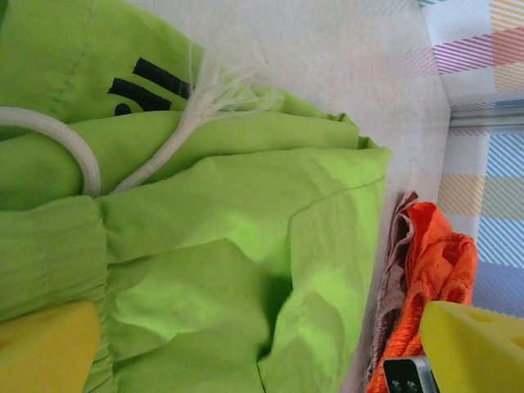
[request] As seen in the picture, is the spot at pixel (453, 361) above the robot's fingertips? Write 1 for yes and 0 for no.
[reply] 0
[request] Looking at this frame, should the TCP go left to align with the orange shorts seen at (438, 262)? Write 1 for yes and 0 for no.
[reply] 0
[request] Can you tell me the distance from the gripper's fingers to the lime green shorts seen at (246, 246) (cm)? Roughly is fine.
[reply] 5 cm
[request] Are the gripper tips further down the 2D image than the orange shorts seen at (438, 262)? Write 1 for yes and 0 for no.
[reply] 1
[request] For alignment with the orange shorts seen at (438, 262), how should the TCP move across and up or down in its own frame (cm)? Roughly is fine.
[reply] right by 22 cm / down by 17 cm
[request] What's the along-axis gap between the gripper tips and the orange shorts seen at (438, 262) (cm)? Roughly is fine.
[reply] 25 cm
